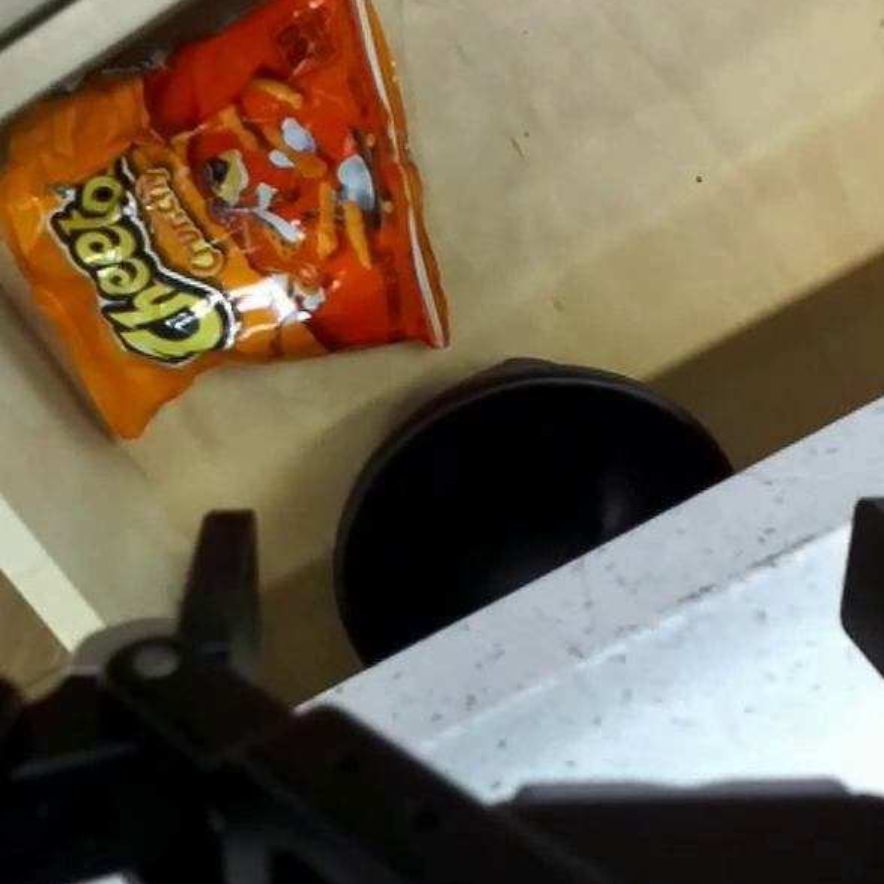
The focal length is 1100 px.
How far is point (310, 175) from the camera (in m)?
0.302
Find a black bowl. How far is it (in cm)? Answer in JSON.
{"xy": [510, 496], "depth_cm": 32.8}
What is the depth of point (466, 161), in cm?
33.8
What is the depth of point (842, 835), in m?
0.092
